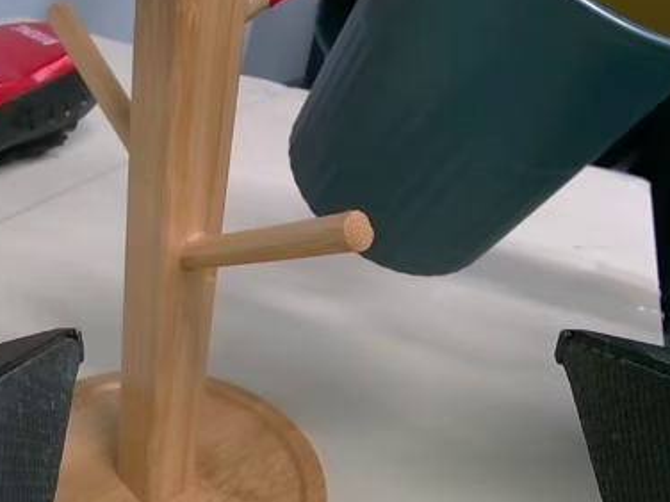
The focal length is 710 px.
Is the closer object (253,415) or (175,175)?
(175,175)

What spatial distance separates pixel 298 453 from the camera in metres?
0.27

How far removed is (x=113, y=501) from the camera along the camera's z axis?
231 mm

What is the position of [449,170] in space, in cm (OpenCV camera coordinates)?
(3.1, -2.2, 20.3)

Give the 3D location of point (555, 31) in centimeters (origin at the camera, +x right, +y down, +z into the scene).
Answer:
(4.9, -4.9, 16.7)

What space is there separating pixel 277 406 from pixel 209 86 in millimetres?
179

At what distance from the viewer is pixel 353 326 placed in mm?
390

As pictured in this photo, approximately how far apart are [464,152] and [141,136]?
86mm

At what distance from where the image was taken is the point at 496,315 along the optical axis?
0.43 m

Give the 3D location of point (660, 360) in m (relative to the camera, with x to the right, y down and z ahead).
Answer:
(0.037, 0.013, 0.084)

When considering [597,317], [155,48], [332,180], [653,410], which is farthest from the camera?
[597,317]

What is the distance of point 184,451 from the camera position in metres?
0.23

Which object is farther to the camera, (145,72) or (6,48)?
(6,48)

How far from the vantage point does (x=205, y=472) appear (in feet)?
0.83

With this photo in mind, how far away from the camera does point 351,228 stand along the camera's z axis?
0.496ft

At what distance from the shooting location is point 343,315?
0.40m

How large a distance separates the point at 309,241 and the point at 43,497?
0.09m

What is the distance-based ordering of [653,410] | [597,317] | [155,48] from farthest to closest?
[597,317], [155,48], [653,410]

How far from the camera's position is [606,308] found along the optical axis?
1.557ft

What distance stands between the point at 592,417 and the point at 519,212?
0.425ft

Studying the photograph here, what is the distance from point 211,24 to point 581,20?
83mm

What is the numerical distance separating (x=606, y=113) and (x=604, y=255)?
400 millimetres
